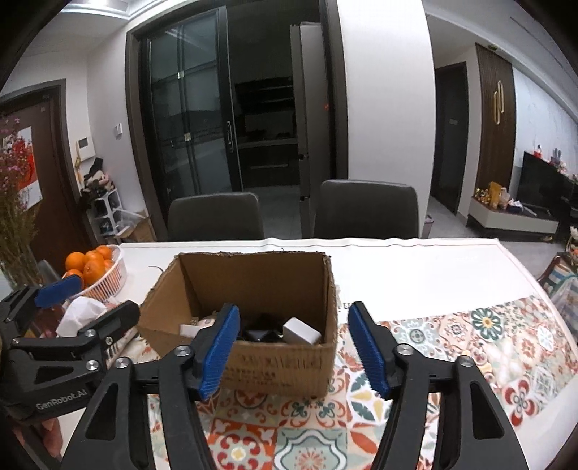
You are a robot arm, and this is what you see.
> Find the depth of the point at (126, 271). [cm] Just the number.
51.9
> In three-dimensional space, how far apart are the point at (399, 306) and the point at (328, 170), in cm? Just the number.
129.1
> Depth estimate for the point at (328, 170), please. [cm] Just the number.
149.4
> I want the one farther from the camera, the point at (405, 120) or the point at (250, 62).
point at (250, 62)
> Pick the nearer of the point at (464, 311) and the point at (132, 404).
point at (132, 404)
